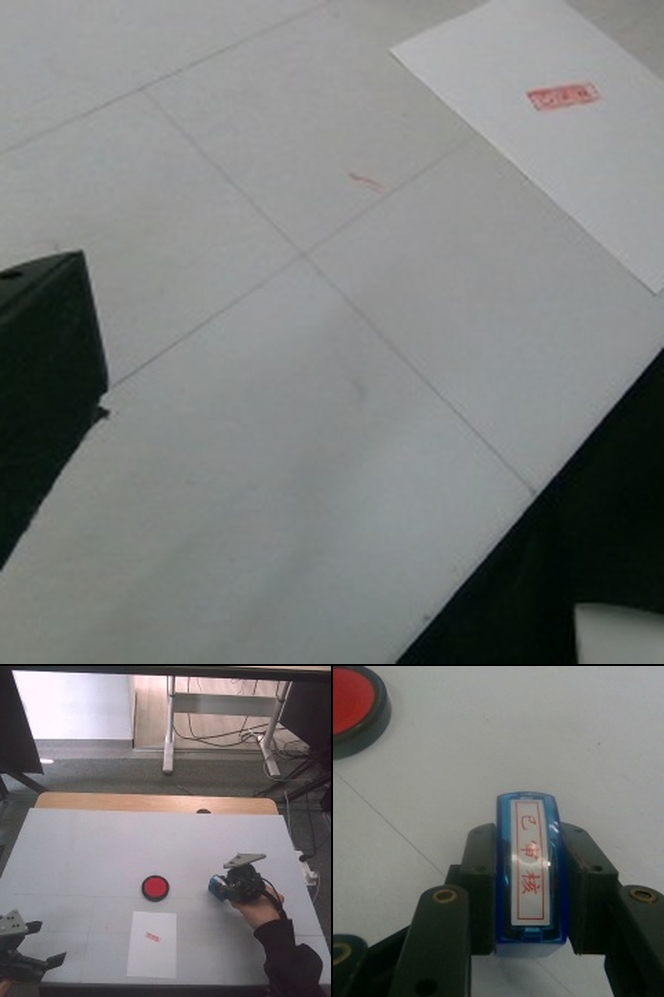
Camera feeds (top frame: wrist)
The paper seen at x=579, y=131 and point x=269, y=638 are 22.9 centimetres apart.
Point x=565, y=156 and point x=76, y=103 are 19.2 centimetres apart.
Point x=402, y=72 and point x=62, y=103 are 13.4 centimetres apart.
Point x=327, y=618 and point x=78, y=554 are 6.6 centimetres apart.
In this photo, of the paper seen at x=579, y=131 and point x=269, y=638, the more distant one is the paper seen at x=579, y=131.
